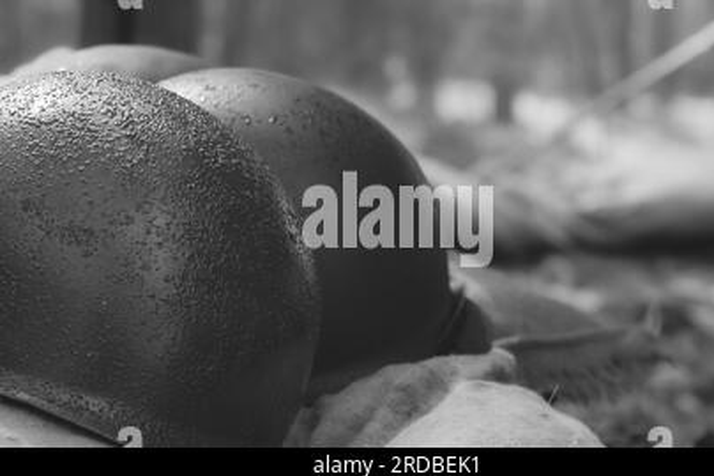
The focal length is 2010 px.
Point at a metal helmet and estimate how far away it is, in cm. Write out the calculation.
Position in the image: (349, 278)
Endpoints: (250, 69), (416, 360)
Size in pixels = sqrt((416 - 250)**2 + (360 - 69)**2) = 335 px
True size ~ 19.0 cm
Depth = focal length * true size / size in pixels = 2010 * 19.0 / 335 = 114.0 cm
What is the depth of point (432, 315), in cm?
119.6
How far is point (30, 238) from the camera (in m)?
0.956
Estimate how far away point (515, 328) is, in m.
1.290
